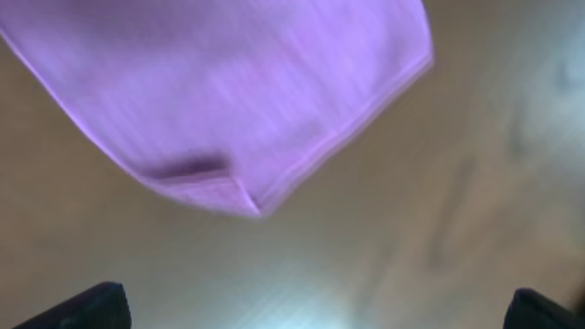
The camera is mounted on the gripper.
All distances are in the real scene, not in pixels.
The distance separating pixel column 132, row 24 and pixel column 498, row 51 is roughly 33.2 cm.
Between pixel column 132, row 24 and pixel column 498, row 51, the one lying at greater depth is pixel column 498, row 51.
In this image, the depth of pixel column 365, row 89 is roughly 35.0 cm.
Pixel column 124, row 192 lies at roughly 30.5 cm from the camera.
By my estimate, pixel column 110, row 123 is 29.9 cm from the camera.
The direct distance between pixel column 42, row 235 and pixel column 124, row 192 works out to 6.0 cm.
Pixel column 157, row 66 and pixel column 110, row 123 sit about 5.3 cm from each other.
